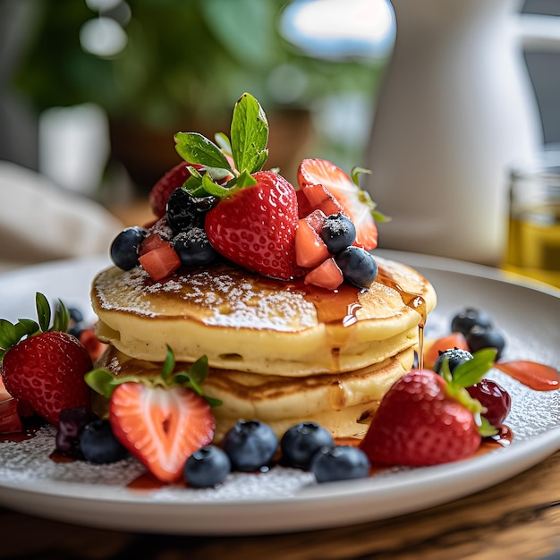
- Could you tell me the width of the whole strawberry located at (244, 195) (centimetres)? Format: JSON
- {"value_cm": 2.6}
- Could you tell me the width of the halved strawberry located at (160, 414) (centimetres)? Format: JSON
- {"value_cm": 3.3}
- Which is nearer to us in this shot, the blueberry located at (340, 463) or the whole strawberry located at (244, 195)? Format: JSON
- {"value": "blueberry"}
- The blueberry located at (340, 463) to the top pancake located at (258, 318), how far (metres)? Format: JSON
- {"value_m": 0.058}
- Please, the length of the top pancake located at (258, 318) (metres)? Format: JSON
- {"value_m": 0.097}
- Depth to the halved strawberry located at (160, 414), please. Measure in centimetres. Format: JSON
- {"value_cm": 33.0}
